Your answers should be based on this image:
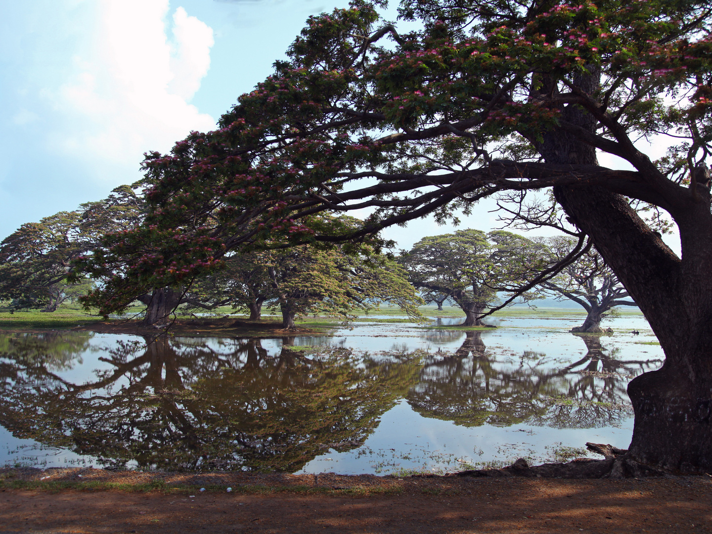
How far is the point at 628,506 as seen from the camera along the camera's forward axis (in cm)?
426

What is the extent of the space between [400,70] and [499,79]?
3.80 ft

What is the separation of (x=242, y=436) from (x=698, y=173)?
7665 millimetres

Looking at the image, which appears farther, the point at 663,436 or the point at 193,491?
the point at 663,436

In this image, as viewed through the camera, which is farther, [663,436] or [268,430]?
[268,430]

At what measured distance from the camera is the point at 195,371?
12.2 metres

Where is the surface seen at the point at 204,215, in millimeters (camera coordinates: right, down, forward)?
(-2468, -836, 7008)

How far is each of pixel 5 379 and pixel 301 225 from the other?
32.0 feet

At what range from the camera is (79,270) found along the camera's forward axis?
5.39m

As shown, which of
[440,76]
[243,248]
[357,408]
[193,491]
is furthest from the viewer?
[357,408]

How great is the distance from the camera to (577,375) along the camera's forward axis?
42.3 ft

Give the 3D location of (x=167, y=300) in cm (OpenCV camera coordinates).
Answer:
(-1026, 181, 2331)

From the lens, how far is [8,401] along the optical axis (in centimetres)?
862

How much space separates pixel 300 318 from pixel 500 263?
11.5 metres

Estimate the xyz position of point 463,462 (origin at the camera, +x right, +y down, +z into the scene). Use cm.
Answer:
(152, 278, 618)

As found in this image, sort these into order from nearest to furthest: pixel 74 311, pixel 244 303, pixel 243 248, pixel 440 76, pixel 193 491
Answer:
pixel 193 491, pixel 440 76, pixel 243 248, pixel 244 303, pixel 74 311

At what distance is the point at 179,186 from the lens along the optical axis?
7.04 meters

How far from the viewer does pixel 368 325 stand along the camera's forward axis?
102ft

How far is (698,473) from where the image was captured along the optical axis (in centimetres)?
521

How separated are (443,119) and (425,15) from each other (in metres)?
2.64

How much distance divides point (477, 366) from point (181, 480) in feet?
36.2

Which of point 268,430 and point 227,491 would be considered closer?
point 227,491

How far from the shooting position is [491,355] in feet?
54.5
